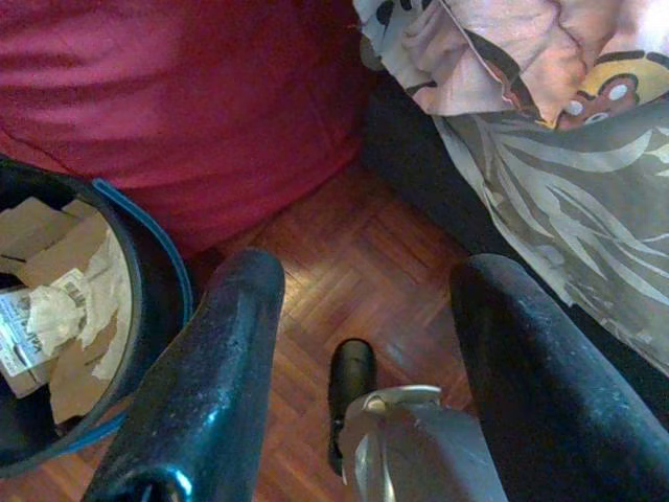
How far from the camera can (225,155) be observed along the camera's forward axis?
17.65 inches

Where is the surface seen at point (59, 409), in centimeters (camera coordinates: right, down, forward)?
(-28.4, 16.5, 43.1)

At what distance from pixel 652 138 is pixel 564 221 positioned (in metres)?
0.101

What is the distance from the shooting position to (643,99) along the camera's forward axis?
0.730 feet

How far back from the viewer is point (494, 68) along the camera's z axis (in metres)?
0.247

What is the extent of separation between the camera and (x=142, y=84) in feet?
1.058

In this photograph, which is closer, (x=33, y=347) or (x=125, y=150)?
(x=125, y=150)

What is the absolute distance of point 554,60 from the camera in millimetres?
228

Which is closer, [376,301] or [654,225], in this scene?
[654,225]

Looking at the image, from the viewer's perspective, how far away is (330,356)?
0.635m

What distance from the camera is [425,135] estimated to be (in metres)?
0.431

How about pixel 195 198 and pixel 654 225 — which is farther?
pixel 195 198

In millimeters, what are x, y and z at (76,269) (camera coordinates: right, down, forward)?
(-298, 23, 484)

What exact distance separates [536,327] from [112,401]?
15.11 inches

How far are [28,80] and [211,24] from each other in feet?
0.432

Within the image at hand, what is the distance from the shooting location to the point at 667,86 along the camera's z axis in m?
0.216

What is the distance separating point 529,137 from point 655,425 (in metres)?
0.297

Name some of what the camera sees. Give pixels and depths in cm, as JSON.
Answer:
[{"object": "paper-filled black bin", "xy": [64, 315], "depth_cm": 49.3}]
